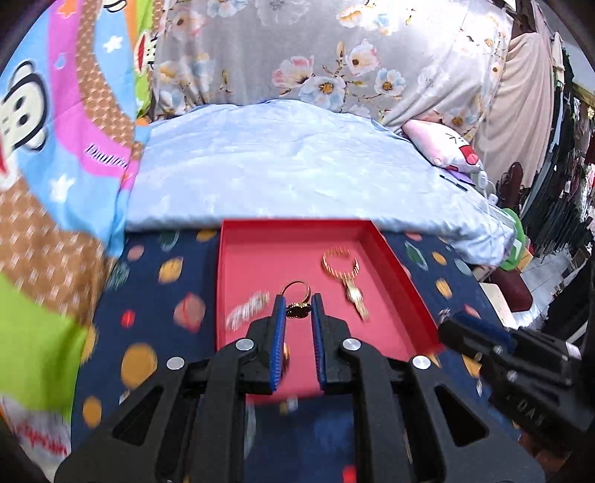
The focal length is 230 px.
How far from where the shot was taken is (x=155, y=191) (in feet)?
1.18

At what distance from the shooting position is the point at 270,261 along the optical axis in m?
0.34

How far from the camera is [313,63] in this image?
31.32 inches

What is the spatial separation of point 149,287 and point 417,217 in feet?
1.69

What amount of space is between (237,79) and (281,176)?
0.72m

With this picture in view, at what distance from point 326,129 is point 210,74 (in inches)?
23.04

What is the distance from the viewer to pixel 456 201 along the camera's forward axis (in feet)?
1.96

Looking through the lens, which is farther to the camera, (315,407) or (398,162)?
(398,162)

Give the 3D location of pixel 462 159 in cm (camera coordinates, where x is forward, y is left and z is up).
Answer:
(82.6, -78.0, 38.6)

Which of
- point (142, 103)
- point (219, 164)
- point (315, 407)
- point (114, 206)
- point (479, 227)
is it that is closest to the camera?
point (315, 407)

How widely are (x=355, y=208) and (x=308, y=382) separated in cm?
31.3

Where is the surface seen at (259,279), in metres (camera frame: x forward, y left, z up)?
(0.307, 0.052, -0.053)

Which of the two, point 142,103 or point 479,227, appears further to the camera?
point 142,103

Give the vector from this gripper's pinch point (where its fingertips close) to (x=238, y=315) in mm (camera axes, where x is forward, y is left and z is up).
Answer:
(114, 66, -50)

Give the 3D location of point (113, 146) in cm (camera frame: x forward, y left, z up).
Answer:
(35.1, 40.9, 21.1)

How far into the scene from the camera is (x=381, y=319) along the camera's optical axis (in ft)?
0.93

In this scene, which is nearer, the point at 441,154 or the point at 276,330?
the point at 276,330

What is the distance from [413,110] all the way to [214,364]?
4.259 ft

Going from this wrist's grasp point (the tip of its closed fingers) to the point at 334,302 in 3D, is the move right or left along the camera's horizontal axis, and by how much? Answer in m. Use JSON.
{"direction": "right", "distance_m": 0.050}

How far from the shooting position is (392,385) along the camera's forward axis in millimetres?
64

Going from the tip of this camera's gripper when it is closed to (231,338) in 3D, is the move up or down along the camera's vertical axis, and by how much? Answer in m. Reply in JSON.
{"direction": "down", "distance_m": 0.074}

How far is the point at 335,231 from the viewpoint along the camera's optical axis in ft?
1.23

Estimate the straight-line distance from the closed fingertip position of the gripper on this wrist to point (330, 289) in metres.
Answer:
0.19

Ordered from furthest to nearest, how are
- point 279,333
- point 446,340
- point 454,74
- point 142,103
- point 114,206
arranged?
point 454,74 > point 142,103 > point 114,206 > point 446,340 > point 279,333

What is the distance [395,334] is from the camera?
0.27 m

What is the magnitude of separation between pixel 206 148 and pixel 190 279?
39.1 centimetres

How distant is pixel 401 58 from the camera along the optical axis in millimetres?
748
